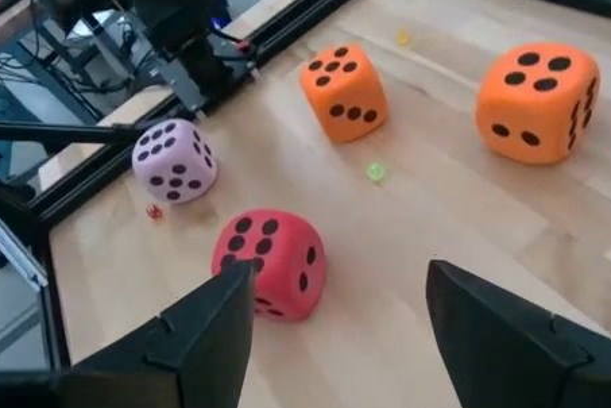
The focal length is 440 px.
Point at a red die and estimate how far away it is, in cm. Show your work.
Pixel: (267, 235)
Edges: (216, 245), (324, 280)
Apparent size = √((324 - 216)² + (280 - 245)²) = 114 px
True size ≈ 10.5 cm
Depth = focal length · true size / apparent size = 440 · 10.5 / 114 = 40.5 cm
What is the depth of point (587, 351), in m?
0.063
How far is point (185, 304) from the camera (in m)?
0.080
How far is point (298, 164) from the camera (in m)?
0.540
